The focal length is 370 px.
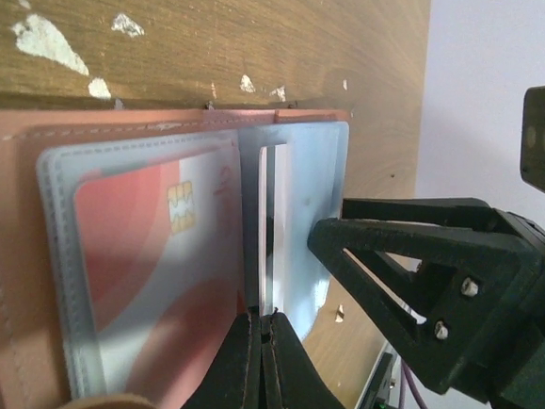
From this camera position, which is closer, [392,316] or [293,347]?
[293,347]

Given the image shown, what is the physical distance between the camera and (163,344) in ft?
0.263

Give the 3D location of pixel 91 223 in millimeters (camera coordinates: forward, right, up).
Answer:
(63, -31, -3)

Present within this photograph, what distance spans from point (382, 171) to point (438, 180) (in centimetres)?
27.0

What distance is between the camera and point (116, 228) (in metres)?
0.067

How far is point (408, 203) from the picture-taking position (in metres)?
0.187

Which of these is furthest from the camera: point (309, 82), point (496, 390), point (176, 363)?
point (309, 82)

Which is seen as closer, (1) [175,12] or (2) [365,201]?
(1) [175,12]

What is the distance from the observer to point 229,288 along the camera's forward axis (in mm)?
103

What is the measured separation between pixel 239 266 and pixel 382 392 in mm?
375

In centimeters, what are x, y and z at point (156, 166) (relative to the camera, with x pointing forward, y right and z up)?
(7.7, -2.4, 0.8)

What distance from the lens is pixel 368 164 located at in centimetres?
27.9

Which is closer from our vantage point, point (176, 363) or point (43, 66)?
point (43, 66)

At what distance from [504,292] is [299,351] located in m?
0.092

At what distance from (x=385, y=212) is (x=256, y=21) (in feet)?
0.369

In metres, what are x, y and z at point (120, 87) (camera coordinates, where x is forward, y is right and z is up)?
(0.078, -0.033, 0.025)

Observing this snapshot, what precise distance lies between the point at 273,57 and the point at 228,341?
0.103m

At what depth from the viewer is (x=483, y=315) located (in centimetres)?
13.1

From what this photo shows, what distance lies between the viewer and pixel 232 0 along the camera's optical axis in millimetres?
110

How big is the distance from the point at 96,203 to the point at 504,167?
0.568 m

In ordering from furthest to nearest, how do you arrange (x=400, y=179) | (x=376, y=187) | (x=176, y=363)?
(x=400, y=179)
(x=376, y=187)
(x=176, y=363)

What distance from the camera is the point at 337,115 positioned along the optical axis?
0.202 metres

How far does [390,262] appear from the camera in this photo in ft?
0.647
